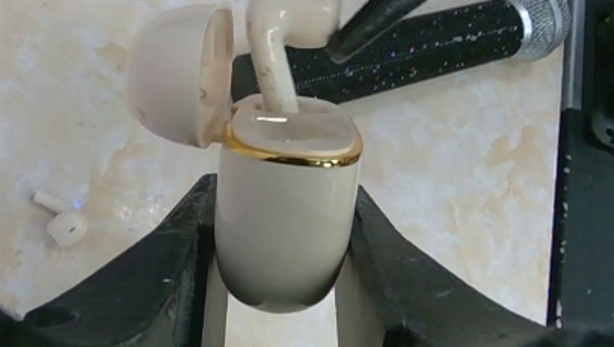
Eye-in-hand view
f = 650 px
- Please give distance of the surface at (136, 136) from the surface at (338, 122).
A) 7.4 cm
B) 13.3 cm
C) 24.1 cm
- C
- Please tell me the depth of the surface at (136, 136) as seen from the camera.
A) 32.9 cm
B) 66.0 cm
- A
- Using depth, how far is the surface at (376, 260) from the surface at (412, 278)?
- 0.8 cm
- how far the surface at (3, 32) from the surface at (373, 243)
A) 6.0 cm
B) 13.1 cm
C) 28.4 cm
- C
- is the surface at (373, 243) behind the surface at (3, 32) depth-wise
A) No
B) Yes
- A
